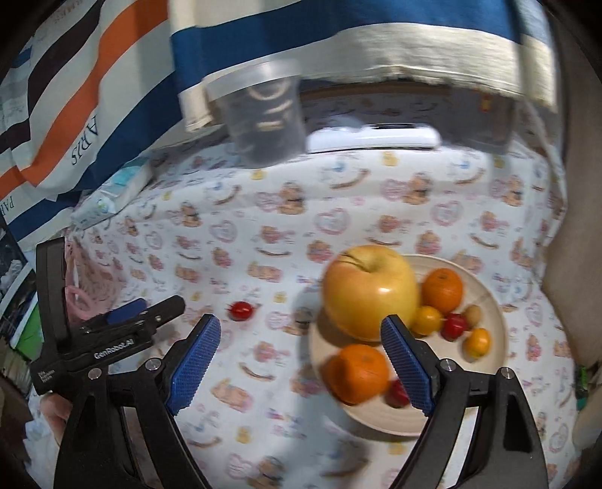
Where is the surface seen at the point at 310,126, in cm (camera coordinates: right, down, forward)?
(1.2, -17.0, 27.5)

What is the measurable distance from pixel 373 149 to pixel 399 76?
0.08 meters

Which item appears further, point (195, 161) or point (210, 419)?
point (195, 161)

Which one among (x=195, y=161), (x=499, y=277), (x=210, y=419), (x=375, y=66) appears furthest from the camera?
(x=195, y=161)

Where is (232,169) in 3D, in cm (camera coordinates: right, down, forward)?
(-8.1, -9.8, 25.0)

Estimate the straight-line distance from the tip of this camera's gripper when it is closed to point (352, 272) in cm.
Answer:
6.9

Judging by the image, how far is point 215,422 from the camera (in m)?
0.17

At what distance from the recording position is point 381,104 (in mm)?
275

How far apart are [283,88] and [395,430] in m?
0.30

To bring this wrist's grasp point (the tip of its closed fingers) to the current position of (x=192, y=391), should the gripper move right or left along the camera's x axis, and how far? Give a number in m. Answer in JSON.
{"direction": "left", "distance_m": 0.043}

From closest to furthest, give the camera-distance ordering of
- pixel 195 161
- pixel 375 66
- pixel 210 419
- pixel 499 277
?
pixel 375 66
pixel 210 419
pixel 499 277
pixel 195 161

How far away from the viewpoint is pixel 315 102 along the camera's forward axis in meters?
0.30

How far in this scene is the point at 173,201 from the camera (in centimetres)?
25.4

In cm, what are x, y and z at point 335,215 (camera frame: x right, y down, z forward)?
(3.7, -4.0, 24.0)

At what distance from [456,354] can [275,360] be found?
0.18 metres

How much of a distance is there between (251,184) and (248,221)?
0.05 meters

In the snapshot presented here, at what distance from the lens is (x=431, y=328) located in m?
0.18

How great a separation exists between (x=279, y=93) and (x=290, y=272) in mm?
210

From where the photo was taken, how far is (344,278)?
180mm

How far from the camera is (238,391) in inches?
7.59

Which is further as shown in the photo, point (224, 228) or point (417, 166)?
point (224, 228)

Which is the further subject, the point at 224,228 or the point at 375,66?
the point at 224,228

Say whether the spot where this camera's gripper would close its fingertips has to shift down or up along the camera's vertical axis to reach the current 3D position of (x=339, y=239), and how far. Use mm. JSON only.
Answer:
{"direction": "up", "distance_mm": 53}

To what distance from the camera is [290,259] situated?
28.4 centimetres

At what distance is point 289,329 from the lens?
0.24 metres

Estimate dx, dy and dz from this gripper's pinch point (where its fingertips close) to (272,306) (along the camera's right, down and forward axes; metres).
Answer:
(-0.035, 0.028, 0.143)

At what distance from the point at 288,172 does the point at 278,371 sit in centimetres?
19.7
